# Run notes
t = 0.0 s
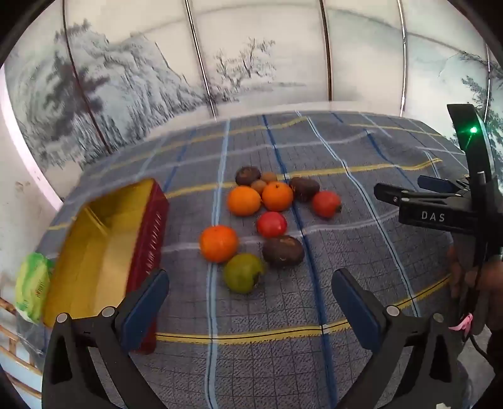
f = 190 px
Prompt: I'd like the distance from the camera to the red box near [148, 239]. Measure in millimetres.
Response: 211 mm

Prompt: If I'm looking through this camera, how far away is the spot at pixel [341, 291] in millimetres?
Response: 87 mm

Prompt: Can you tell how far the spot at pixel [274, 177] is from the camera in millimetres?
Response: 277 mm

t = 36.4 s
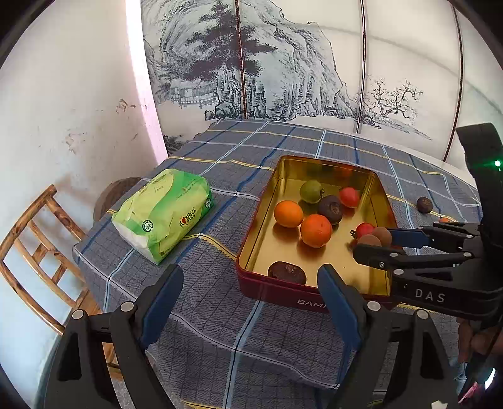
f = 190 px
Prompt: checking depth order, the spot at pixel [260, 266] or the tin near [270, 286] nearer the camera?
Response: the tin near [270, 286]

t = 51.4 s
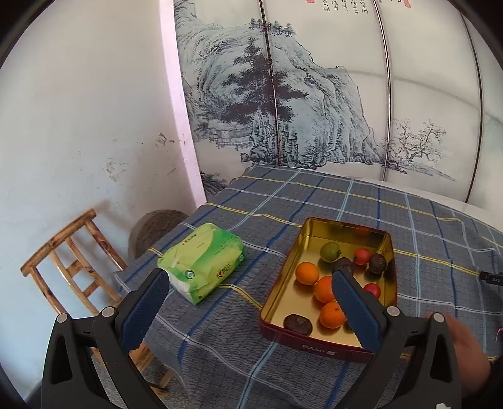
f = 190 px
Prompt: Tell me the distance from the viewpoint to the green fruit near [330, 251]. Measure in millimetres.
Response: 314 mm

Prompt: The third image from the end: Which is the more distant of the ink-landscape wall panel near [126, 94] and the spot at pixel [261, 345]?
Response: the ink-landscape wall panel near [126, 94]

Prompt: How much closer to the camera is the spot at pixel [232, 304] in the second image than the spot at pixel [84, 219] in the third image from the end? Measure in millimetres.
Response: 79 mm

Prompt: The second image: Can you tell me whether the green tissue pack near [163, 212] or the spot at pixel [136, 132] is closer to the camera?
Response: the green tissue pack near [163, 212]

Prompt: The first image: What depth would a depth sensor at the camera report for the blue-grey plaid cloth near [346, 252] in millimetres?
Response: 195 mm

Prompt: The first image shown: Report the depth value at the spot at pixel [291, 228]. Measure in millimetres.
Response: 229 mm

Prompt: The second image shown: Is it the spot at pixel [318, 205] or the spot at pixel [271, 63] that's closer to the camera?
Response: the spot at pixel [318, 205]

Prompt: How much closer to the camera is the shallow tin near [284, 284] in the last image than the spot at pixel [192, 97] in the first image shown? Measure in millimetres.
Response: 330 mm

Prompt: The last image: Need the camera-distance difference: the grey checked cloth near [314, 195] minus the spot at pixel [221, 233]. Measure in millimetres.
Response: 206 mm

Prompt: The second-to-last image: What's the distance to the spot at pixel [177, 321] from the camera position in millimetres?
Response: 162 mm

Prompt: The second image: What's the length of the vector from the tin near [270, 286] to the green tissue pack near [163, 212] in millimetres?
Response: 155 mm

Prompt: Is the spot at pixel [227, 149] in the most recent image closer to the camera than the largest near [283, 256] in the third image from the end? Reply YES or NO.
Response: NO

